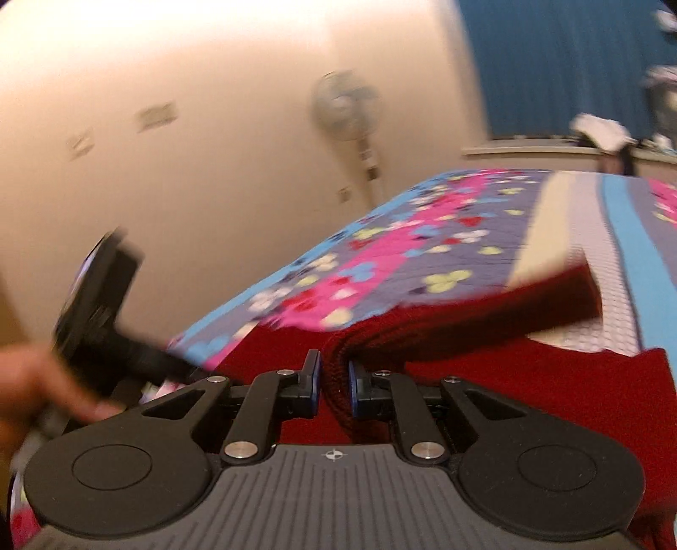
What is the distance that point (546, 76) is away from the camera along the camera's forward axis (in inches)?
58.19

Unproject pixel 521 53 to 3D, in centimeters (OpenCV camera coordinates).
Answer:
(131.8, -162.9, 150.2)

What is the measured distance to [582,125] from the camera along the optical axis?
3.985 ft

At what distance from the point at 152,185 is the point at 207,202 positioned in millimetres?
277

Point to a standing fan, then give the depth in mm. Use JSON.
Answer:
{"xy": [342, 110], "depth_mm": 1603}

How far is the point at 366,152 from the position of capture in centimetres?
180.7

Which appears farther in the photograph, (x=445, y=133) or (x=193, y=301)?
(x=445, y=133)

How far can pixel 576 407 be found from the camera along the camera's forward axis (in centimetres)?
19.3

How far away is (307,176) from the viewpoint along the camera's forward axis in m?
1.768

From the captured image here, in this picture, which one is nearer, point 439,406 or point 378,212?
point 439,406

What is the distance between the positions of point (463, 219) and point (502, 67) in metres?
1.934

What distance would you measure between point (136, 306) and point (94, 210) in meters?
0.429

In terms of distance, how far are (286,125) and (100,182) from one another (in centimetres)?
104.4

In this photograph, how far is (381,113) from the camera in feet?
5.268

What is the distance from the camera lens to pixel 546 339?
0.284m

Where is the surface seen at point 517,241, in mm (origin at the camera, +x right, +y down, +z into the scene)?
(348, -80, 533)

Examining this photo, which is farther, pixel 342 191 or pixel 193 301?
pixel 342 191

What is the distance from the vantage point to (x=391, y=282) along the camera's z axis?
0.509 m
